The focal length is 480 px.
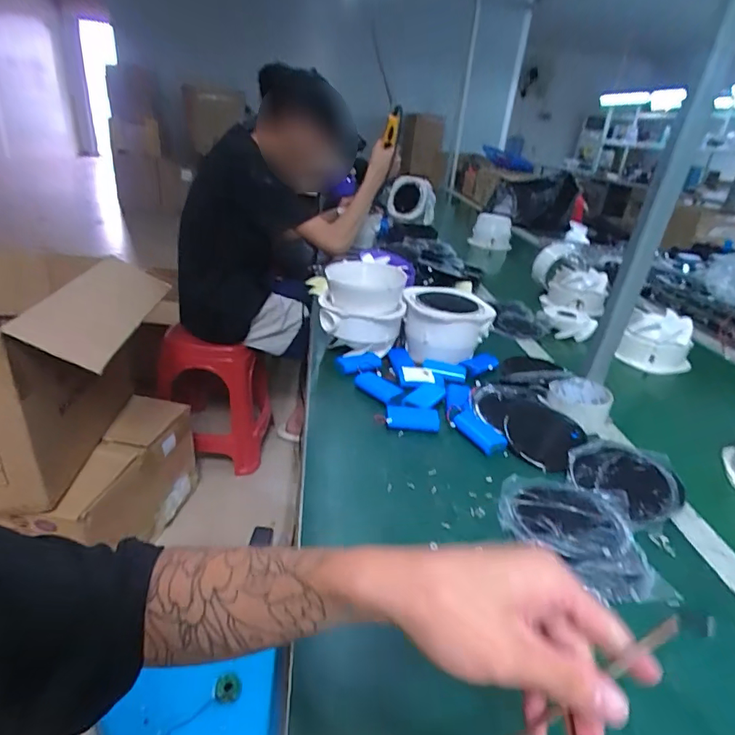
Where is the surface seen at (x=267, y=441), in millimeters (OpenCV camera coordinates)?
(-395, 291, 1883)

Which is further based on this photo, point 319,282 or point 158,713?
point 319,282

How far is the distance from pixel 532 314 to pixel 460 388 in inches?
18.94

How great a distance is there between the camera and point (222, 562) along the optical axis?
0.311 m

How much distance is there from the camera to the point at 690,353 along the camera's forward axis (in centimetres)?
94.6

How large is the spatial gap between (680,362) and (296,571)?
939 mm

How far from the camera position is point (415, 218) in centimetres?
195.0

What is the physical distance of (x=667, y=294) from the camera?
4.260ft

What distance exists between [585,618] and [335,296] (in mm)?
604

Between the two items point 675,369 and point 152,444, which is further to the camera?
point 152,444

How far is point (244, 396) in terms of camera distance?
156.4 centimetres

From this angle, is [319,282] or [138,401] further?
[138,401]

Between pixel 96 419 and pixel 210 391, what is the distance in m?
0.414

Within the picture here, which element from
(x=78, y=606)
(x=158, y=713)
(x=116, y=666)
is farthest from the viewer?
(x=158, y=713)

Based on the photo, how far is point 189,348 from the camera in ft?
5.061

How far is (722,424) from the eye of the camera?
2.971ft

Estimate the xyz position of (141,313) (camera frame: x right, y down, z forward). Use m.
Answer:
(-0.610, -0.146, 1.284)

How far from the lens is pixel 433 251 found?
4.166 ft

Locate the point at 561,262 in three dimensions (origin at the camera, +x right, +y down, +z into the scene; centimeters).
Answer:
(51.1, -27.6, 125.3)

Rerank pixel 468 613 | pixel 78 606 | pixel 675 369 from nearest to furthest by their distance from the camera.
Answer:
pixel 468 613 → pixel 78 606 → pixel 675 369

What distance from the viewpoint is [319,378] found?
740 mm

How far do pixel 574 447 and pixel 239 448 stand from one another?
4.066 ft

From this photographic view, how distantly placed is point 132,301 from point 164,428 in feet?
1.174
